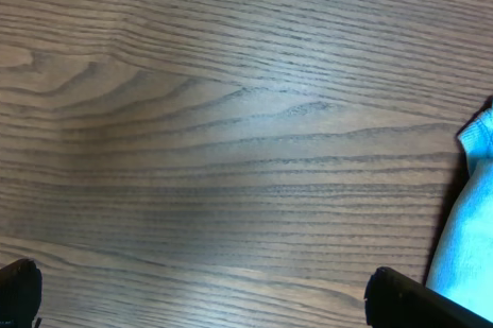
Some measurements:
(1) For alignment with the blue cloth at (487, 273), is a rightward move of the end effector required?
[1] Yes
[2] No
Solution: 1
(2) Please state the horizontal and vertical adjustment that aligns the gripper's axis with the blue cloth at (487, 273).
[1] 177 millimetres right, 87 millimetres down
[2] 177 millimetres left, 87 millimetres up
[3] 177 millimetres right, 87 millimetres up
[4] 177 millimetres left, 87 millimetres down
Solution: 1
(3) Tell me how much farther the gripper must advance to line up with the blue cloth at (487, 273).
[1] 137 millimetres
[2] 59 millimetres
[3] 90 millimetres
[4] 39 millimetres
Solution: 3
